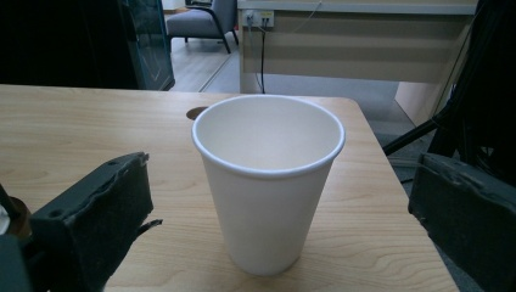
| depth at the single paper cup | 125 mm |
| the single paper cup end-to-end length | 111 mm |
